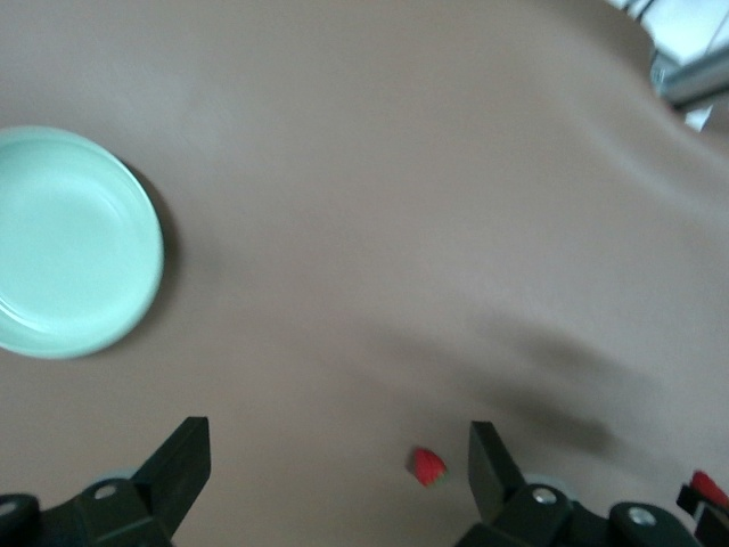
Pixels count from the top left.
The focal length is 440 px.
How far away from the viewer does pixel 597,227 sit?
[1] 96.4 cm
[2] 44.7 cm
2
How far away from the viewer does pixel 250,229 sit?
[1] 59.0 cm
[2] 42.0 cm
2
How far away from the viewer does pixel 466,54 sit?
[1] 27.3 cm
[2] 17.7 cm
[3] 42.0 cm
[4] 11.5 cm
3
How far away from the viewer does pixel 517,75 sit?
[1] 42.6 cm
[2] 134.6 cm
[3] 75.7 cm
1
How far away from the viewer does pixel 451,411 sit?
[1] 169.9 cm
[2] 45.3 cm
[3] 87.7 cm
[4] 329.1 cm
2
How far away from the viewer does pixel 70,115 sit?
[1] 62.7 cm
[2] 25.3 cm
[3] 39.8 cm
3
